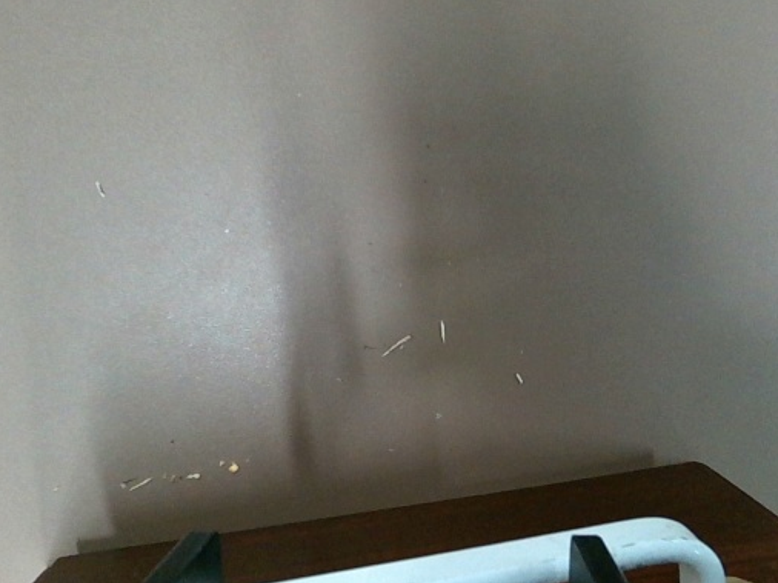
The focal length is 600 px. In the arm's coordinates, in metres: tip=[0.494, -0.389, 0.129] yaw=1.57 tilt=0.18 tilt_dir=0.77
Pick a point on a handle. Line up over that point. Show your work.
Handle: at (458, 580)
Going straight down, the gripper lands at: (376, 392)
Error right in the picture ≈ 0.017 m
Error up in the picture ≈ -0.011 m
Picture right, in the arm's axes = (cos(yaw), sin(yaw)) = (cos(1.57), sin(1.57)) = (0.001, 1.000)
Picture up, in the arm's axes = (-sin(yaw), cos(yaw)) = (-1.000, 0.001)
Move = error right × picture right + error up × picture up = 0.017 × (0.001, 1.000) + (-0.011) × (-1.000, 0.001) = (0.011, 0.017) m
Target = tip + move = (0.494, -0.389) + (0.011, 0.017) = (0.505, -0.372) m
Length of the move = √(0.011² + 0.017²) = 0.02025 m
Lined up before the move (within 0.02 m)? 0.02025 ≥ 0.02, so no
